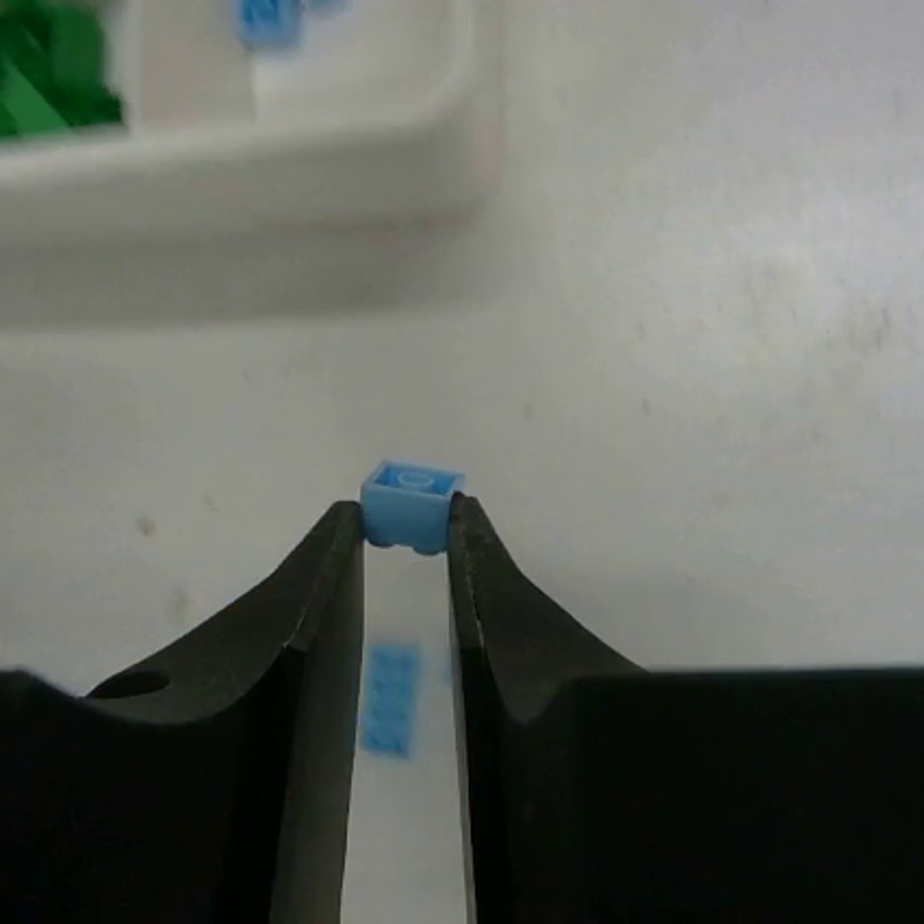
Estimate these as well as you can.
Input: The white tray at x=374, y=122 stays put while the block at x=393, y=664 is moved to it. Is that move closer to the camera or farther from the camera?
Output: closer
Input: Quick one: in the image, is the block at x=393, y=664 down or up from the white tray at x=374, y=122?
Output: down
